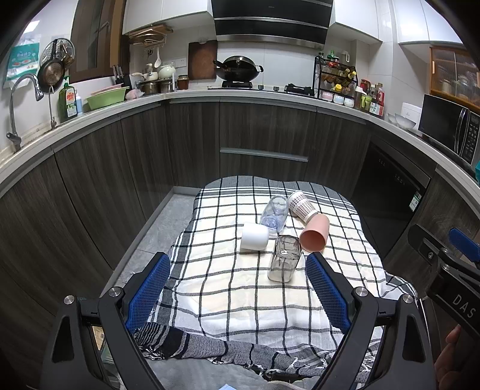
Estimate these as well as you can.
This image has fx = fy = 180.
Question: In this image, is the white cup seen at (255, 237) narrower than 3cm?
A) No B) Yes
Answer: A)

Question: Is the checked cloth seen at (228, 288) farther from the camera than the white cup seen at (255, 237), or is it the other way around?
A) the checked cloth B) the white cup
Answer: B)

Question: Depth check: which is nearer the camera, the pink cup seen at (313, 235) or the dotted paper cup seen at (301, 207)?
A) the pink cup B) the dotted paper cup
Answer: A)

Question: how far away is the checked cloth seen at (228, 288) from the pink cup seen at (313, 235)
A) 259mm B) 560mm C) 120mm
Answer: A)

